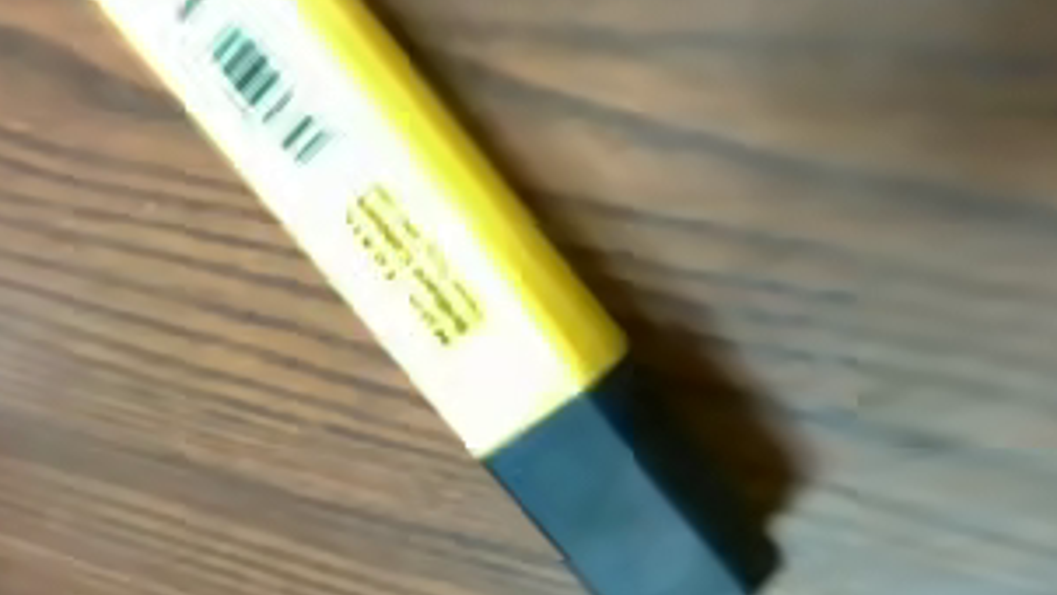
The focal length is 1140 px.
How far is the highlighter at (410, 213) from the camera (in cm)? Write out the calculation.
Real size ≈ 2.5 cm
Edge pixels: (329, 281), (485, 151)
Apparent size = √((485 - 329)² + (281 - 151)²) = 203 px
Depth = focal length × real size / apparent size = 1140 × 2.5 / 203 = 14.0 cm
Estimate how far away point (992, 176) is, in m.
0.120
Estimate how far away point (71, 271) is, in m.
0.172
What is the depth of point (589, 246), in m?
0.140
